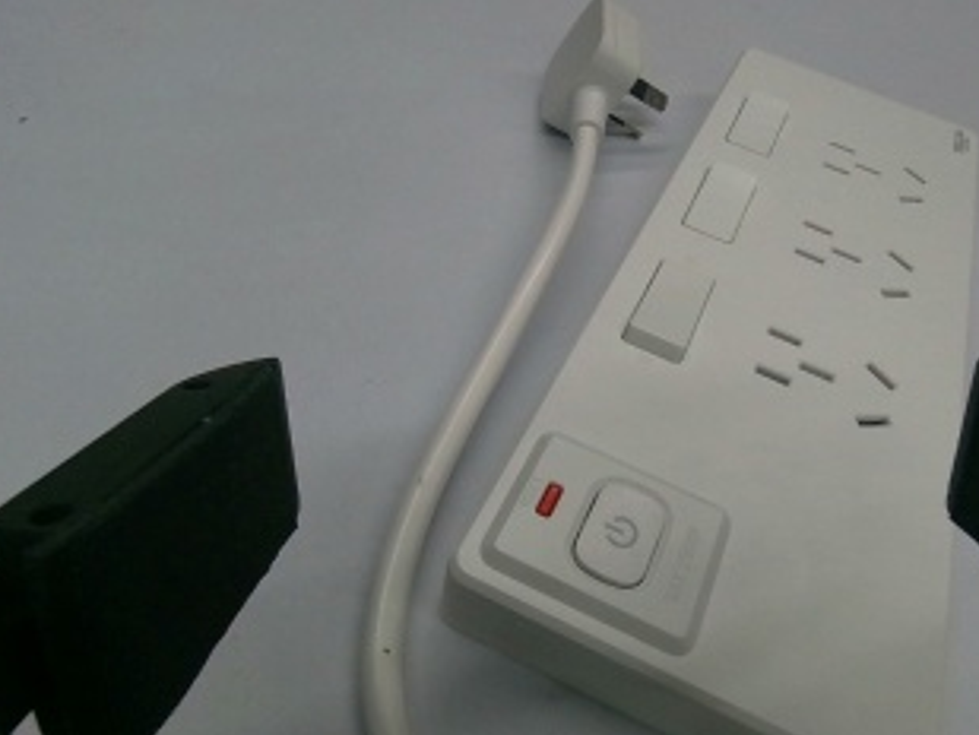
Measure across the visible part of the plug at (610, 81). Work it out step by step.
Real size ≈ 3.8 cm
Edges: (558, 49), (655, 109)
Size in pixels = √((655 − 558)² + (109 − 49)²) = 114 px
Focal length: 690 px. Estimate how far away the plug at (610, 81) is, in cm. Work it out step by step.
Depth = focal length × real size / size in pixels = 690 × 3.8 / 114 = 23.0 cm
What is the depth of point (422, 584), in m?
0.137
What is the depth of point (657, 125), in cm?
24.5
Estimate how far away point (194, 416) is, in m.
0.074
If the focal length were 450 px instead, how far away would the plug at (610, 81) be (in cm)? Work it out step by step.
Depth = focal length × real size / size in pixels = 450 × 3.8 / 114 = 15.0 cm
